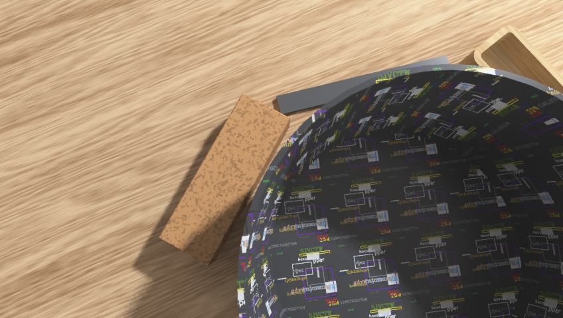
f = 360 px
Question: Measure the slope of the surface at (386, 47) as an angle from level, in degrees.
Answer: ~0°

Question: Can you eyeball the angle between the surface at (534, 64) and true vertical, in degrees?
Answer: ~0°

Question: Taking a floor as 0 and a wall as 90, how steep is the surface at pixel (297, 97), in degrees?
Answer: ~0°

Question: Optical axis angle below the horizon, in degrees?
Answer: ~82°

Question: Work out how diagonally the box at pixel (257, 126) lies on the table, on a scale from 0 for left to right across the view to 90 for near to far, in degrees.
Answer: ~62°

